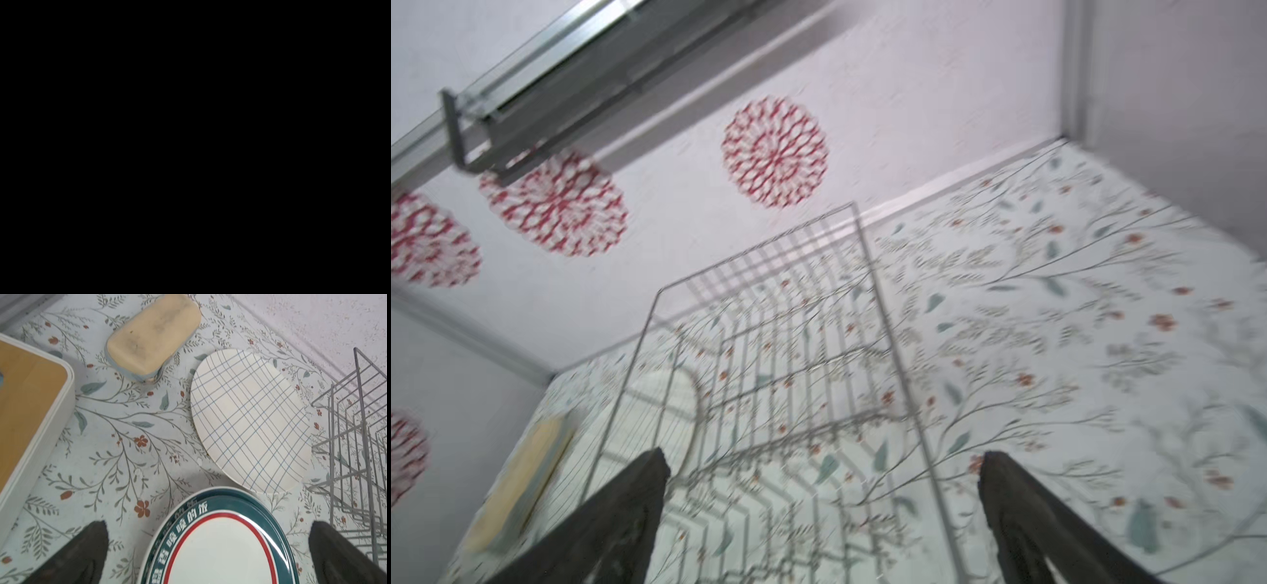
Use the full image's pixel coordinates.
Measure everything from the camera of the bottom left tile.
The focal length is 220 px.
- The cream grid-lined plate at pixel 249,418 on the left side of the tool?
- No
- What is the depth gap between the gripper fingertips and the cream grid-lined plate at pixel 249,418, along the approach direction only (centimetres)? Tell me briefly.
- 26.7 centimeters from the fingertips.
